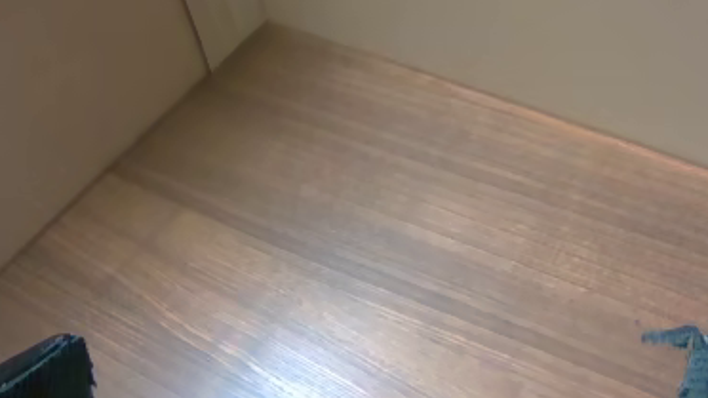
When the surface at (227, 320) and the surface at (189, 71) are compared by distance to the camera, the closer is the surface at (227, 320).
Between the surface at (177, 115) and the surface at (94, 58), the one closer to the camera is the surface at (94, 58).
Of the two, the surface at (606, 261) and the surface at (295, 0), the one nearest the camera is the surface at (606, 261).
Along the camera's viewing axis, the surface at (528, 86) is 0.64 m out.
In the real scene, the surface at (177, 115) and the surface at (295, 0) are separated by 0.20 m, point to point.
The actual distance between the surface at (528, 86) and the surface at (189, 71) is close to 0.40 m.
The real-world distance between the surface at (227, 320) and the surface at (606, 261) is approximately 0.34 m.
